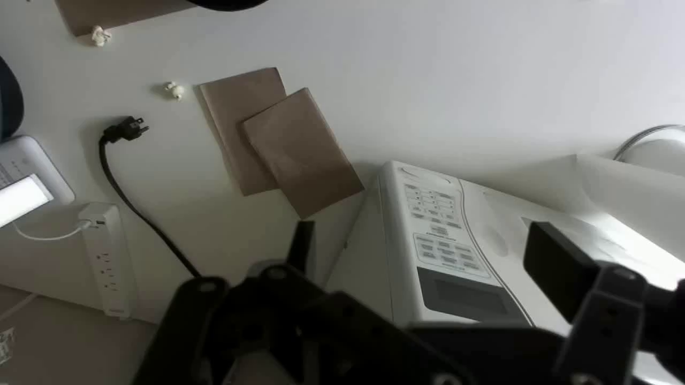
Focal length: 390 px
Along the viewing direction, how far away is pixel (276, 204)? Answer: 22.6 inches or so.
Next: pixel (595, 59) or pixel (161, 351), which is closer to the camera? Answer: Pixel (161, 351) is nearer.
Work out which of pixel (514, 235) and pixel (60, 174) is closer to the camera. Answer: The nearer one is pixel (514, 235).
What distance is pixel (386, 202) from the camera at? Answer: Its depth is about 16.9 inches.
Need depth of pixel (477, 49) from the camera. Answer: I'd estimate 18.4 inches.
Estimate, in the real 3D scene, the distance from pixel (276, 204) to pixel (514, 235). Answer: Estimated: 12.6 inches.
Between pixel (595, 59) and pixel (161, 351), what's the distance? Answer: Close to 21.5 inches.
